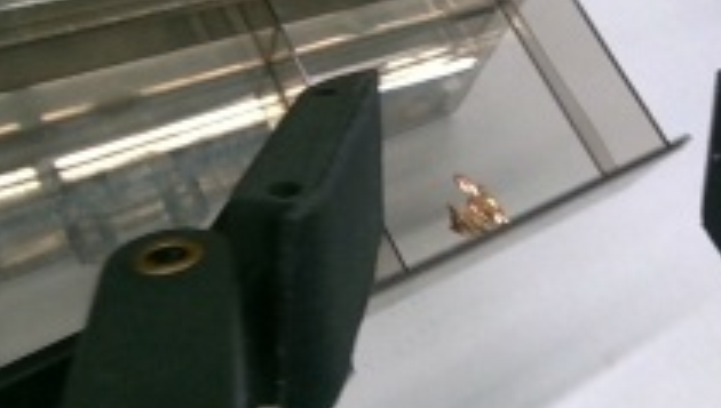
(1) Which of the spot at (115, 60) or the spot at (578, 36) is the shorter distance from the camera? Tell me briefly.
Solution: Pretty sure it's the spot at (115, 60).
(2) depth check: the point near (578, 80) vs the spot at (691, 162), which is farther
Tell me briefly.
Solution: I think the spot at (691, 162).
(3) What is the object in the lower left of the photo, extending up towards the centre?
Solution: A black gripper finger
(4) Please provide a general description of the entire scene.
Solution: A dark gripper part with a brass-ringed hole extends from the lower left in front of a transparent, smoky-tinted container. Inside the container is a small, shiny, gold-coloured item, and bright reflections run across the clear plastic at the upper left. The surrounding surface is pale and plain.
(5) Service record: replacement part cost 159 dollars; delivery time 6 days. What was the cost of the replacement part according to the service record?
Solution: 159 dollars
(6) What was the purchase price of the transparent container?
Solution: The photo does not show what the container cost, so I cannot tell.
